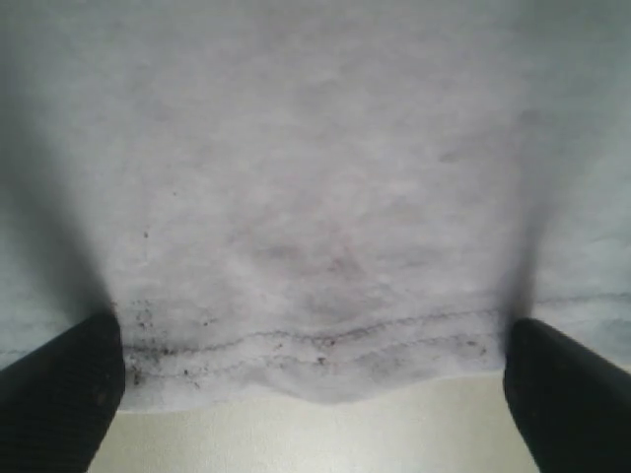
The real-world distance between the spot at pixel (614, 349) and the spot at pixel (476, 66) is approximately 0.088 meters.
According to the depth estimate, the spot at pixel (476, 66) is 0.099 meters from the camera.
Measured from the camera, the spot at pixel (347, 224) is 0.113 meters away.
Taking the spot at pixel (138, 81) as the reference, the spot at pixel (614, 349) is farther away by 0.036 meters.
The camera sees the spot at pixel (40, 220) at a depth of 0.109 meters.
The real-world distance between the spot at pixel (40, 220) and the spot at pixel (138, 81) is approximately 0.040 meters.
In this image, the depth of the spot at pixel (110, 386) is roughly 0.113 meters.
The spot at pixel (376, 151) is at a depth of 0.106 meters.
